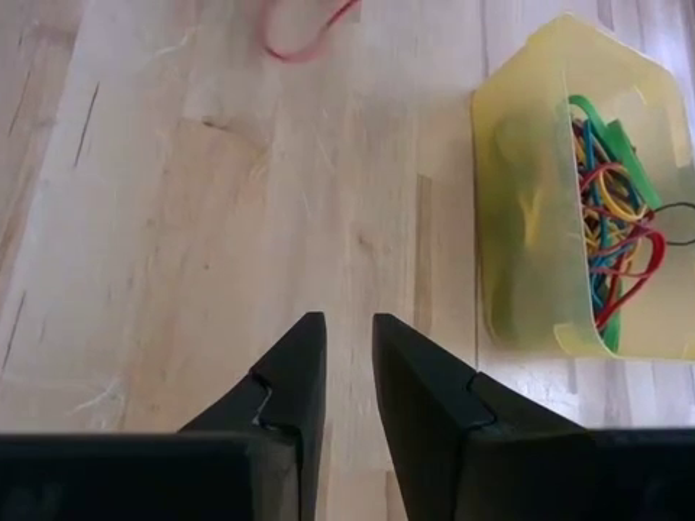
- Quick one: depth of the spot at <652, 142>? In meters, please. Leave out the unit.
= 0.320
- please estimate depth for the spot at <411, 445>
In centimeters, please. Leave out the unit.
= 8.2
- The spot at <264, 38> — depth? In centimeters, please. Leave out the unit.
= 23.2
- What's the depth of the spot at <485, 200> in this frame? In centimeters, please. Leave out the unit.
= 28.6
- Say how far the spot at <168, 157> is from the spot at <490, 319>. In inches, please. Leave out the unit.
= 7.5
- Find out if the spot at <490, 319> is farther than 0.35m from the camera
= nope
